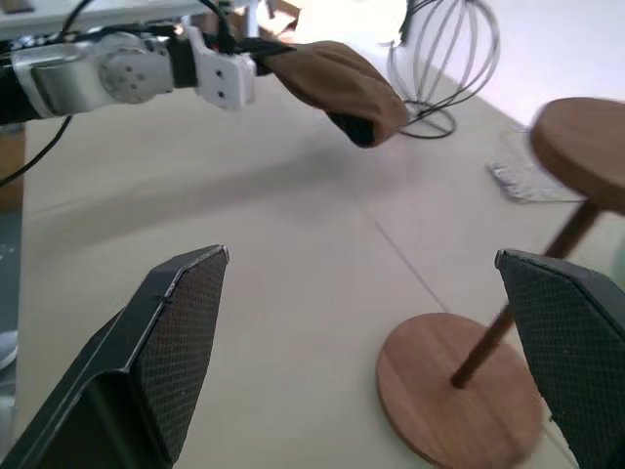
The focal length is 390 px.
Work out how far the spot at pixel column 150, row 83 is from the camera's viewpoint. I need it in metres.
0.361
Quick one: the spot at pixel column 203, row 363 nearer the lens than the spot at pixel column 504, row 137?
Yep.
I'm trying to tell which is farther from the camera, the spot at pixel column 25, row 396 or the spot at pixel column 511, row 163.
spot at pixel column 511, row 163
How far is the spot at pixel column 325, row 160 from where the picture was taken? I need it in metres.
0.580
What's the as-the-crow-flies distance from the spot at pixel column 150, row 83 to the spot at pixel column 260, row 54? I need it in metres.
0.131
